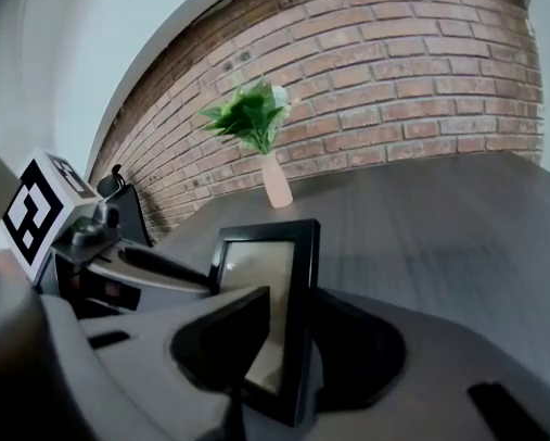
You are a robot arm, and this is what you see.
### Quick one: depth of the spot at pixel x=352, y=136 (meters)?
About 0.417 m

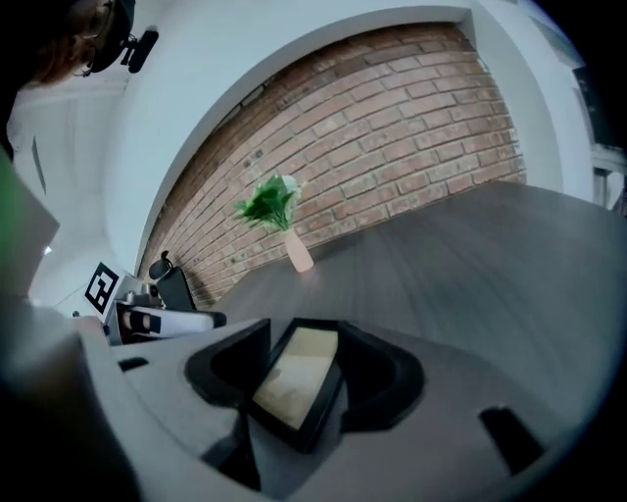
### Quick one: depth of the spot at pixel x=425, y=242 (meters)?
About 0.262 m

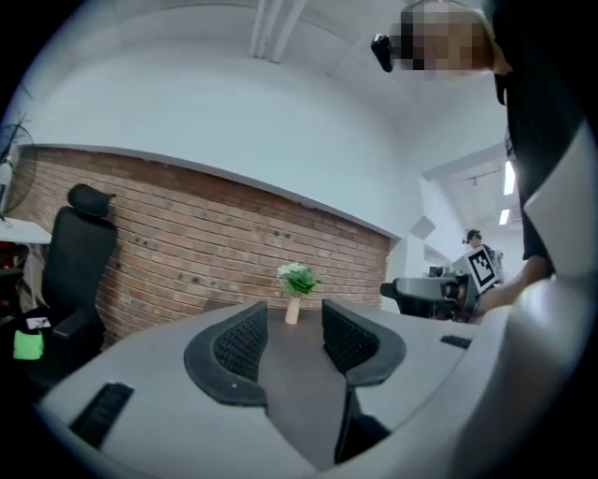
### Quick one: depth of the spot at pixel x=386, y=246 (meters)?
About 1.260 m

